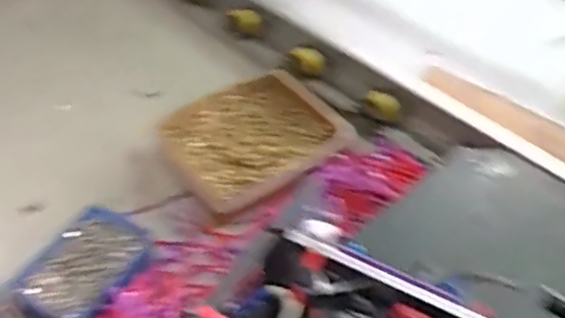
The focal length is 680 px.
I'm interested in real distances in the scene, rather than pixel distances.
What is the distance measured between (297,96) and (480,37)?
55.5cm

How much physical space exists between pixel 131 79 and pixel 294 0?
0.31 meters

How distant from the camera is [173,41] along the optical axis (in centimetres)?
112.0

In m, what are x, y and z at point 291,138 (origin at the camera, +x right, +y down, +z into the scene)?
(0.013, -0.028, 0.939)

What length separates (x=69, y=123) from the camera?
41.13 inches

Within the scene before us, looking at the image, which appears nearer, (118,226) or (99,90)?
(118,226)

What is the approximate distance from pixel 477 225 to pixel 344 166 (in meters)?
0.19

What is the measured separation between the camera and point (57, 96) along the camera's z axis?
108.2 cm

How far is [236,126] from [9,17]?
0.59 m

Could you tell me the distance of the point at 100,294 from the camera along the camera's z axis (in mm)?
754

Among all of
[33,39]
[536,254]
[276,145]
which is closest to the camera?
[536,254]

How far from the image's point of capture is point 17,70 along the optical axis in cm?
115.4

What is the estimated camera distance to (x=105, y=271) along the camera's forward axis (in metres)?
0.78

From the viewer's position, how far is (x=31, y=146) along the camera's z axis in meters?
1.01

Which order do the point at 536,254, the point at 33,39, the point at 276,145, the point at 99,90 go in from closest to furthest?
the point at 536,254, the point at 276,145, the point at 99,90, the point at 33,39

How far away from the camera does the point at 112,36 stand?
1.18 meters

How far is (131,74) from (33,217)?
11.97 inches

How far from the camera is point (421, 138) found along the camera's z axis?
3.128 feet

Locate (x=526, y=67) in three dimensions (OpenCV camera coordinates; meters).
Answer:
(0.466, -0.176, 1.326)

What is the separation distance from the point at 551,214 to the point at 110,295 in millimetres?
501

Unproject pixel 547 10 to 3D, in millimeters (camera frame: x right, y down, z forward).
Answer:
(509, -286, 1327)

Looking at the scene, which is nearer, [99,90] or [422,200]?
[422,200]

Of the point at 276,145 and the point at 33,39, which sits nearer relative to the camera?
the point at 276,145
